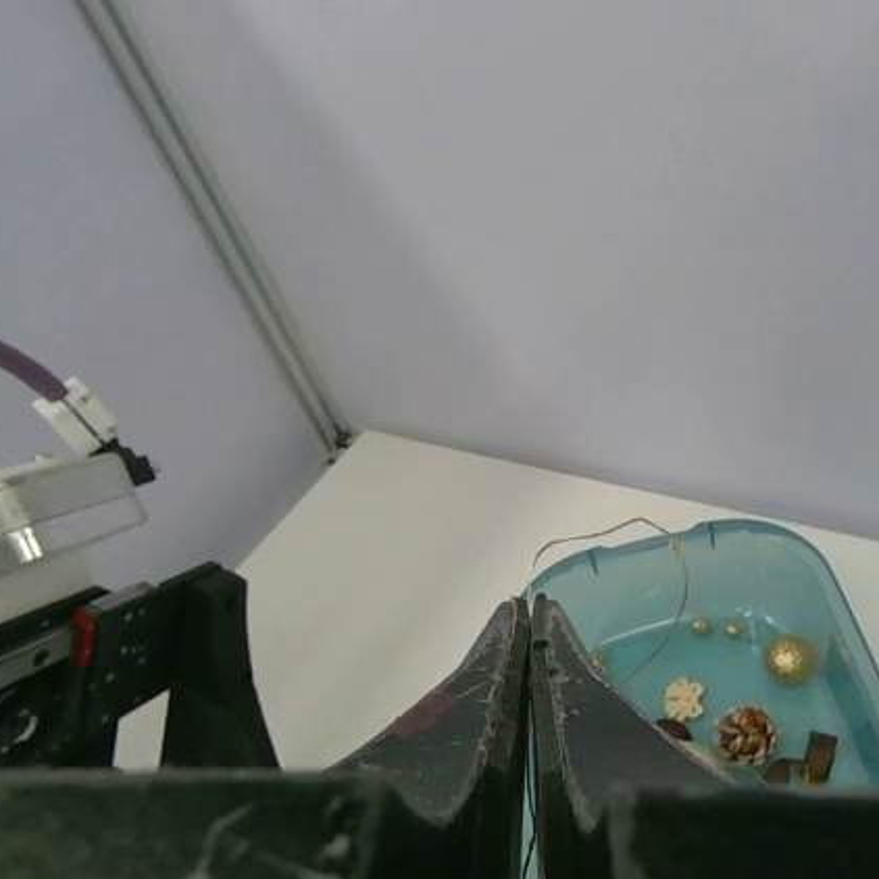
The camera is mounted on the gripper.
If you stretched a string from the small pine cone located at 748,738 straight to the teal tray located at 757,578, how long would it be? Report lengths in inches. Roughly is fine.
about 5 in
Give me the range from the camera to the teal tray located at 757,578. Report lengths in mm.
about 664 mm
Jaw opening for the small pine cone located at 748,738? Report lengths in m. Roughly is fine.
about 0.04 m
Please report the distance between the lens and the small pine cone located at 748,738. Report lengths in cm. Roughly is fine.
about 58 cm
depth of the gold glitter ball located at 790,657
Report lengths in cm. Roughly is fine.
about 62 cm
